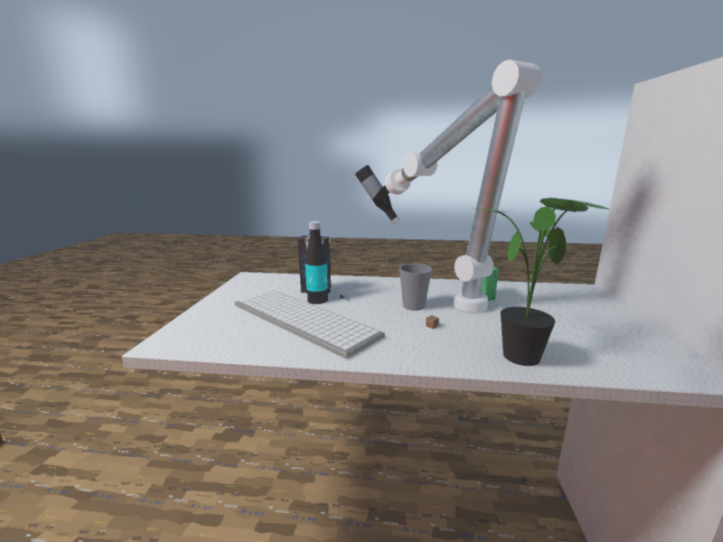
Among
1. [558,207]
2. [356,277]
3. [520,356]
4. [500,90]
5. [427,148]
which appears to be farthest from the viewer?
[356,277]

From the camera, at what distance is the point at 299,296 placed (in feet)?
3.626

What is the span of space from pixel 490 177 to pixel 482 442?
125.9cm

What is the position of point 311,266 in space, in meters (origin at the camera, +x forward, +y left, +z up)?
(1.014, 0.139, 0.014)

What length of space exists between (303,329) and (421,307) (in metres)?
0.336

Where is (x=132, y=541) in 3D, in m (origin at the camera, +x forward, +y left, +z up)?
(1.209, 0.756, -0.893)

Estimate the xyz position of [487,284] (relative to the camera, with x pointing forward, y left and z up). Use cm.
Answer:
(105.5, -36.3, -3.8)

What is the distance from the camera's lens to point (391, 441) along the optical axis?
1.631 m

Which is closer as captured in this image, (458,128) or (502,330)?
(502,330)

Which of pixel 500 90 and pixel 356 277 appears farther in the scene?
pixel 356 277

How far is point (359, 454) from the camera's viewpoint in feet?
5.111

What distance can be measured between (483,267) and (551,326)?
28.5cm

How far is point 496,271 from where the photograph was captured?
1046mm

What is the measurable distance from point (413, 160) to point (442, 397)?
52.72 inches

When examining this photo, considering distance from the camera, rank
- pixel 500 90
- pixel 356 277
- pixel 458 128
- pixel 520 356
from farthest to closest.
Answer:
1. pixel 356 277
2. pixel 458 128
3. pixel 500 90
4. pixel 520 356

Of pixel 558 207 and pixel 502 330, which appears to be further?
pixel 502 330

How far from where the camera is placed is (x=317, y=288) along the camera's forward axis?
1032mm

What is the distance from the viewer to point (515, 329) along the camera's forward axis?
2.348 ft

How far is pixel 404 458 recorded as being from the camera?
1539 millimetres

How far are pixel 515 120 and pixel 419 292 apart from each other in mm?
463

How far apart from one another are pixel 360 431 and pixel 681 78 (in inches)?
64.47

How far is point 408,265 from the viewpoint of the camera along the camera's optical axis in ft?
3.398

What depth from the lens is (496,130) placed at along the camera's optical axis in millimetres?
832
